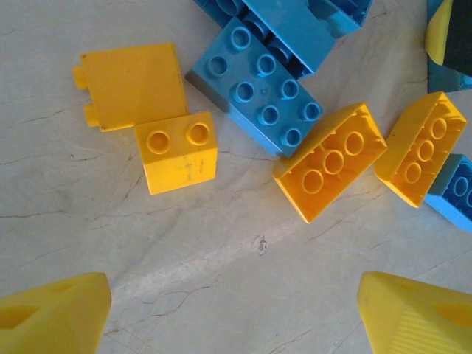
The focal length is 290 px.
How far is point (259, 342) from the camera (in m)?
0.178
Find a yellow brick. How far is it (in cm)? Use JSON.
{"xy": [178, 147], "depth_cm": 11.7}
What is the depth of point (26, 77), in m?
0.120
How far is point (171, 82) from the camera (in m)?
0.125
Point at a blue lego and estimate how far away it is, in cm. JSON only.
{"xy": [241, 77], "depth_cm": 13.1}
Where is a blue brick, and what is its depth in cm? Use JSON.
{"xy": [285, 26], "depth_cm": 12.2}
